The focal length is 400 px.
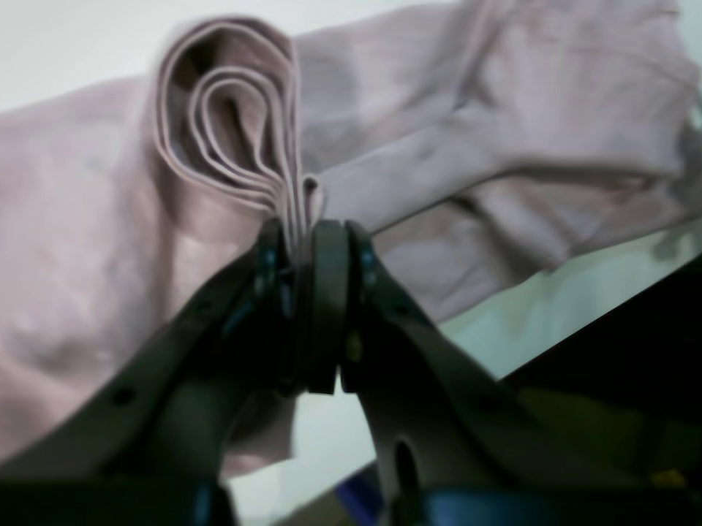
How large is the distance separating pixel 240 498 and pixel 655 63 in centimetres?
35.4

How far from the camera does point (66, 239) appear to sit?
146mm

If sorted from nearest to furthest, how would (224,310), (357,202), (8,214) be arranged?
1. (224,310)
2. (8,214)
3. (357,202)

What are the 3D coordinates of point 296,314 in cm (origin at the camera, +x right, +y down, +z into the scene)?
(-1.4, 1.3, 9.8)

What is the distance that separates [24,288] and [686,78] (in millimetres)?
391

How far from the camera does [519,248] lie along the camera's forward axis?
0.762 ft

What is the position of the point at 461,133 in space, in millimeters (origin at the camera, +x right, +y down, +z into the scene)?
(59, -70, 221)

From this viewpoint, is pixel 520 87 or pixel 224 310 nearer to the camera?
pixel 224 310

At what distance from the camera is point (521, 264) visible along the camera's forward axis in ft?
0.787

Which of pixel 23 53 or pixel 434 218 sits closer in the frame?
pixel 23 53

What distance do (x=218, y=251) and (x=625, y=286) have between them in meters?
0.263

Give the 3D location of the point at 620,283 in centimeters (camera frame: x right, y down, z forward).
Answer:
(17.6, 1.4, 27.5)

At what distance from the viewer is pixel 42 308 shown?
14.1cm

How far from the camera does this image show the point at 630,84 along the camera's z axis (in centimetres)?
26.1

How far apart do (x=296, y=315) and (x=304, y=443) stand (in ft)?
0.411

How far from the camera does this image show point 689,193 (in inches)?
11.50

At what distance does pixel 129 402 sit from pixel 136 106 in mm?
149

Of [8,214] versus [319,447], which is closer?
[8,214]

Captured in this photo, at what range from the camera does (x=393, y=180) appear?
8.07 inches

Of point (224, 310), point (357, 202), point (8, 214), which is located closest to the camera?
point (224, 310)

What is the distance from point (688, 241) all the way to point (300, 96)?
0.291 metres

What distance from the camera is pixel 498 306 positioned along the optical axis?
9.39 inches

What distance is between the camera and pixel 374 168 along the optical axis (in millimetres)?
204
